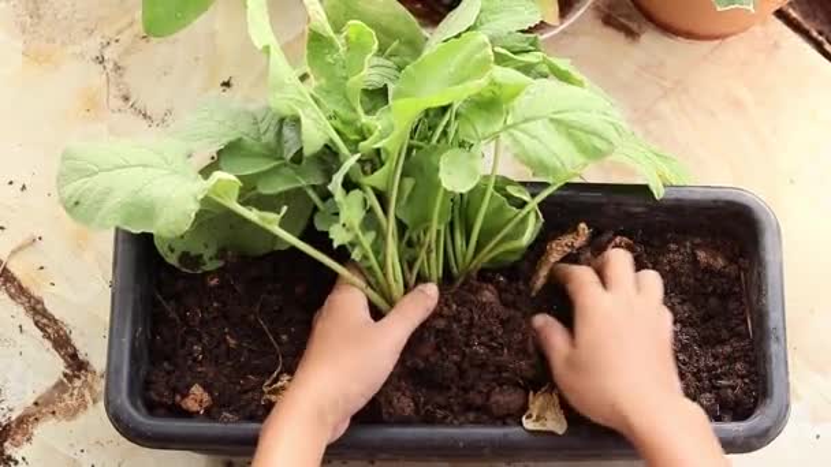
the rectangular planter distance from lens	4.0 feet.
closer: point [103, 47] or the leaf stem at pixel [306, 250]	The leaf stem at pixel [306, 250].
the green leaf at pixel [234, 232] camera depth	4.0 feet.
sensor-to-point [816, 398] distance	4.6 feet.
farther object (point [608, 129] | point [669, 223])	Point [669, 223].
